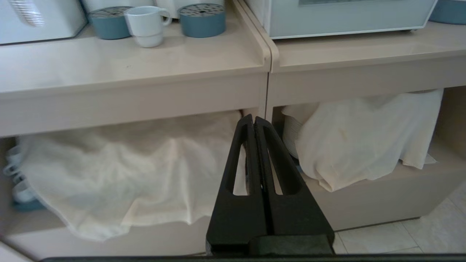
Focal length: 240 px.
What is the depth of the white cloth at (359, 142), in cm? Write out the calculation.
Physical span ≈ 48.0 cm
Opposite edges: (296, 150), (432, 134)
Apparent span = √((432 - 296)² + (150 - 134)²) = 137 px
Distance from the camera = focal length · physical span / apparent span = 240 · 48.0 / 137 = 84.1 cm
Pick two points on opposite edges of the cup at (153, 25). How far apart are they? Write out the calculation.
Physical span ≈ 9.7 cm
Opposite edges: (129, 29), (170, 23)
Apparent span = √((170 - 129)² + (29 - 23)²) = 41 px
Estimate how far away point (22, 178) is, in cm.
79.9
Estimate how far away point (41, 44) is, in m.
0.600
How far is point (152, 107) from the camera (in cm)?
50.0
